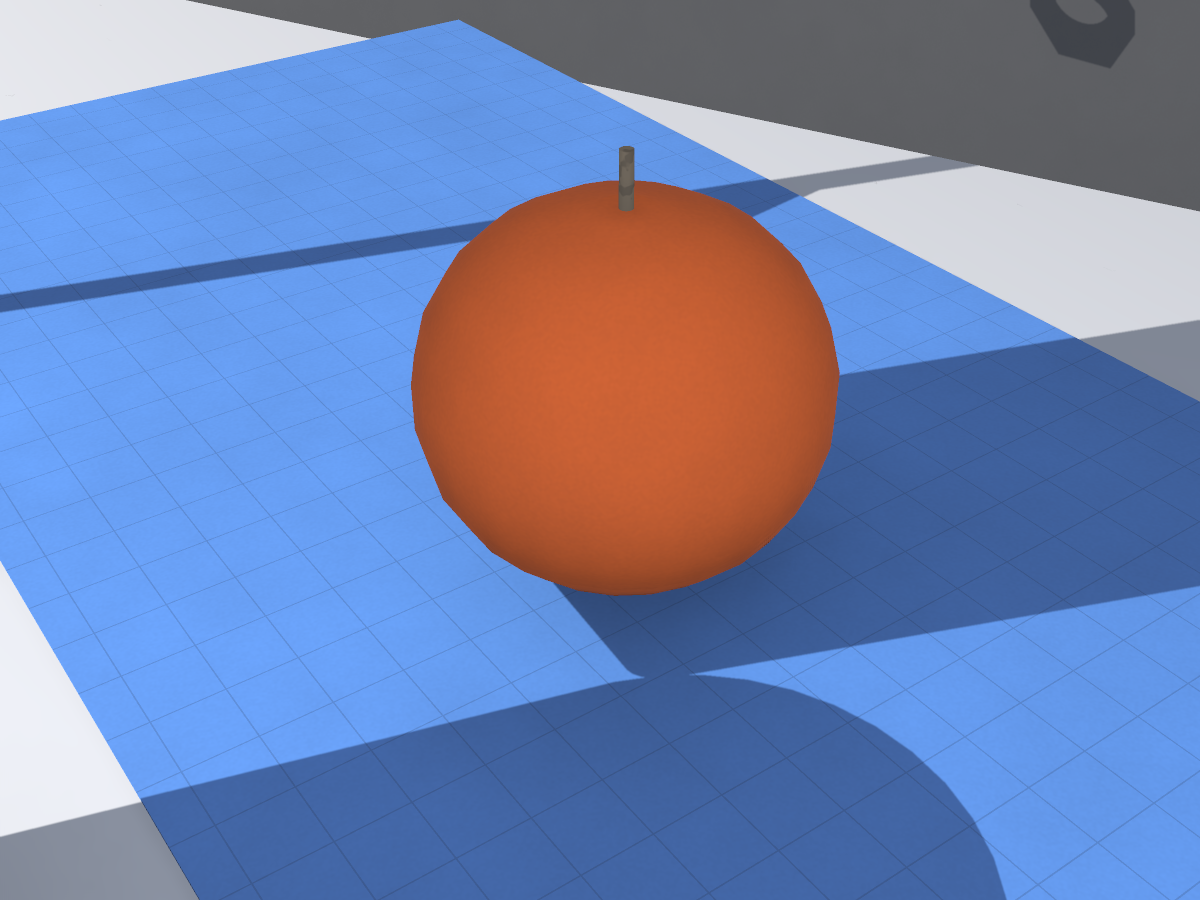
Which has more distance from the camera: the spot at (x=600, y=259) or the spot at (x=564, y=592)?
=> The spot at (x=564, y=592).
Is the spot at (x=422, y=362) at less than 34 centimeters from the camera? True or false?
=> True.
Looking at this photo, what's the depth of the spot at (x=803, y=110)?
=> 73.9 centimeters.
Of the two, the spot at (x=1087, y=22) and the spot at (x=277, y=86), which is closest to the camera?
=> The spot at (x=277, y=86).
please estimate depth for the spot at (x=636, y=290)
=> 22.2 centimeters.
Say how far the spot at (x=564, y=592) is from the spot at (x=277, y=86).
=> 27.0 centimeters.
